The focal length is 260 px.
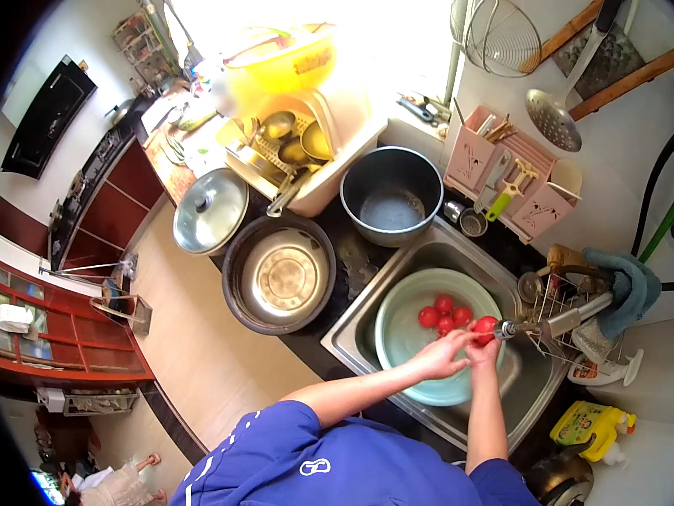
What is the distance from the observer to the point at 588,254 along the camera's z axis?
0.996 ft

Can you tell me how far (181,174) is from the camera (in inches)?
34.05

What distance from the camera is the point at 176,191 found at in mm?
835

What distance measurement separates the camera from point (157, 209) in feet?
5.975

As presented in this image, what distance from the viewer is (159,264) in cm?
180.4

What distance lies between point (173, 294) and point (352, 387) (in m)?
1.920

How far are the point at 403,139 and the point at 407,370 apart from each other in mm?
556

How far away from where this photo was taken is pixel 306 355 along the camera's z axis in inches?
29.84

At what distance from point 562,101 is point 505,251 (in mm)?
471

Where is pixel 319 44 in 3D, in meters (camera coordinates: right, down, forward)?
(-0.041, -0.345, 0.324)

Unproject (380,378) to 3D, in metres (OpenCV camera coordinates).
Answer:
(0.063, 0.192, 0.358)

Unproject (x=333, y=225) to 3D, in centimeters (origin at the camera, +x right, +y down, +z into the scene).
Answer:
(-1.1, -7.5, 71.6)

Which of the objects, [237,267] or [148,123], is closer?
[237,267]

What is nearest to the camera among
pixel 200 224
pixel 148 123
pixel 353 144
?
pixel 353 144

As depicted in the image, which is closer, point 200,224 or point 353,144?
point 353,144

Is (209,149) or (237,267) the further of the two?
(209,149)

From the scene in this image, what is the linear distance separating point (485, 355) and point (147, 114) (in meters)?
2.076

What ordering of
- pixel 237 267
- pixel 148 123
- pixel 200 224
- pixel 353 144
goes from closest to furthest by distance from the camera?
pixel 353 144 < pixel 237 267 < pixel 200 224 < pixel 148 123

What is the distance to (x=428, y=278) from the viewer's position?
0.732m

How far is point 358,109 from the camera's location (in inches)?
19.66

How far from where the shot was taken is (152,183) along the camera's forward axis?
1622 mm

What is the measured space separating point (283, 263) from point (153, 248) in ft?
6.405

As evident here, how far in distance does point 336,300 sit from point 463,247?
0.365 meters
